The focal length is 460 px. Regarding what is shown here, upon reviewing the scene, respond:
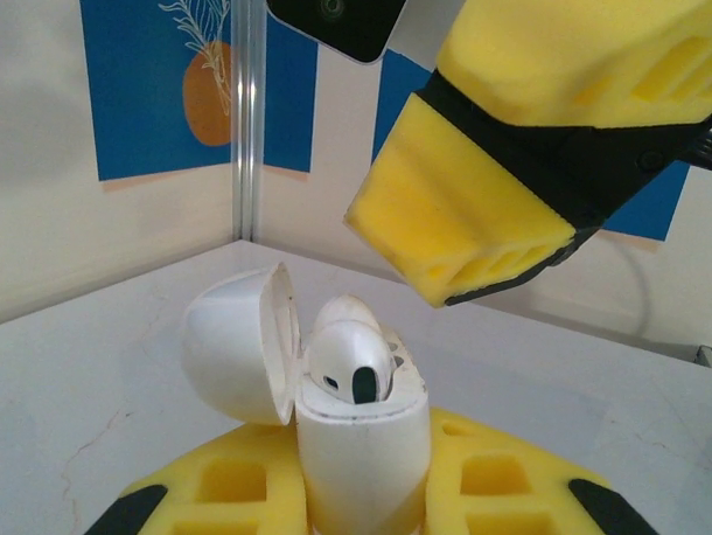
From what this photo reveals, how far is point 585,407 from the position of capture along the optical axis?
442 millimetres

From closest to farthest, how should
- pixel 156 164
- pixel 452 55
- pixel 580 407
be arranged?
1. pixel 452 55
2. pixel 580 407
3. pixel 156 164

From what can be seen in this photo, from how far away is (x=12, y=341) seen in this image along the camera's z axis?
18.02 inches

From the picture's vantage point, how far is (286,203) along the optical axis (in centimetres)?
81.6

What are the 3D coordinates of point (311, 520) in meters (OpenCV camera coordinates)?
(-0.006, 0.036, 0.066)

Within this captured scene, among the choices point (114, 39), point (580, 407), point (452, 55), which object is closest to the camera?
point (452, 55)

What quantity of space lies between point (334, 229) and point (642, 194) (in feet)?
1.494

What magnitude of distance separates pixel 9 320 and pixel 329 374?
605 millimetres

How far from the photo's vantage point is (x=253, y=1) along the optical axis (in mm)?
722

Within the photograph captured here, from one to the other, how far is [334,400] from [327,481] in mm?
11

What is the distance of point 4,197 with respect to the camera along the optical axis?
1.615 ft

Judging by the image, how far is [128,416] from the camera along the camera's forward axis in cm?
37.5

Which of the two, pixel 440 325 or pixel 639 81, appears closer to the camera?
pixel 639 81

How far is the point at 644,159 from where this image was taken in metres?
0.113

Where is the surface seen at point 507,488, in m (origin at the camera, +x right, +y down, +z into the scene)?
(0.023, 0.033, 0.069)

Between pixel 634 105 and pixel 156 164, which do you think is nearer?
pixel 634 105

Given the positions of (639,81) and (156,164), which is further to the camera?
(156,164)

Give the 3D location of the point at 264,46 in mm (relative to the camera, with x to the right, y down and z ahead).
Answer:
(-151, -365, 751)

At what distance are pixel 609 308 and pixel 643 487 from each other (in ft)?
1.054

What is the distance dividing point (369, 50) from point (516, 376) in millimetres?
417

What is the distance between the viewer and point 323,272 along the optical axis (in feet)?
2.312

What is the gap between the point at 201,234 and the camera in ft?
2.526

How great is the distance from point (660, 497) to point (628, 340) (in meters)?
0.323
